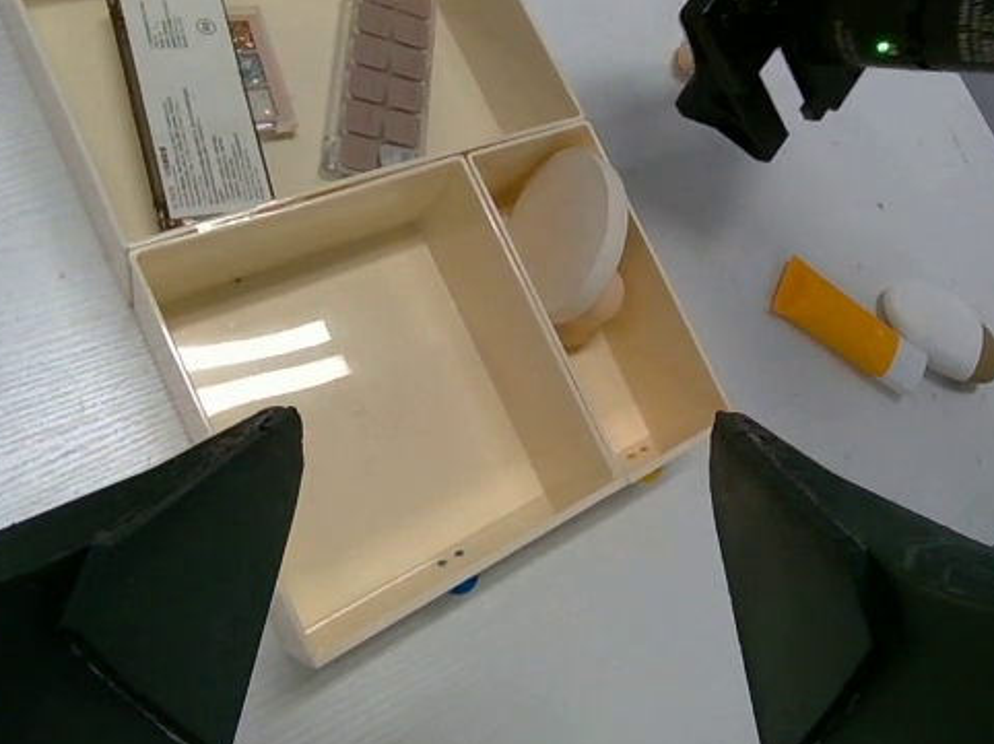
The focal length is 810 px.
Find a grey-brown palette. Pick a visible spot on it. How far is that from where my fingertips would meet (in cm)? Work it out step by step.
Where the fingertips would meet: at (501, 427), depth ≈ 14.9 cm
Grey-brown palette: at (388, 19), depth ≈ 44.4 cm
Ahead = object depth - fingertip depth = 44.4 - 14.9 = 29.5 cm
Right of the fingertips ≈ -7.3 cm
Down from the fingertips ≈ -19.1 cm
Straight-line distance = √(ahead² + right² + down²) = √(29.5² + (-7.3)² + (-19.1)²) = 35.9 cm
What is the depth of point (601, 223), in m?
0.381
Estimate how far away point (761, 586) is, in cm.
11.4
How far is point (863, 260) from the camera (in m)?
0.572
